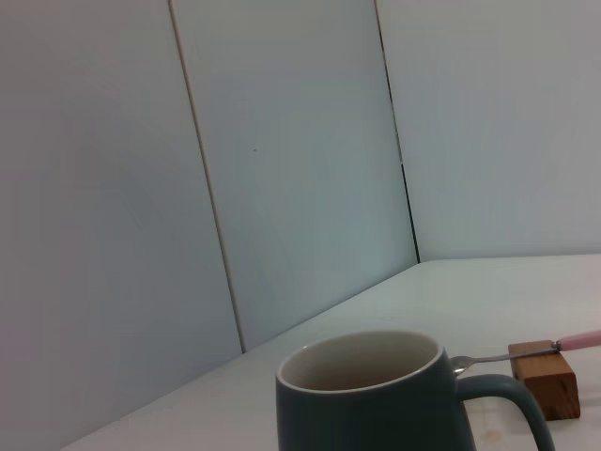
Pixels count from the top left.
Measured point to point, the pink spoon at pixel (578, 341) and the grey cup at pixel (376, 399) are 20.9 centimetres apart.
The grey cup at pixel (376, 399) has a depth from the camera of 21.3 centimetres.
Relative to the camera, point (46, 143) sits at a depth of 45.0 centimetres.
Along the camera's viewing axis, the pink spoon at pixel (578, 341) is 36.1 centimetres out.
The depth of point (315, 64) is 69.9 centimetres.
The estimated depth of point (599, 65) from the camera is 64.5 centimetres.
Measured in 3D, the distance from point (394, 28) to point (315, 64) is 16.6 centimetres.
Comparing point (394, 28) and point (22, 16), the smaller distance from the camera belongs to point (22, 16).
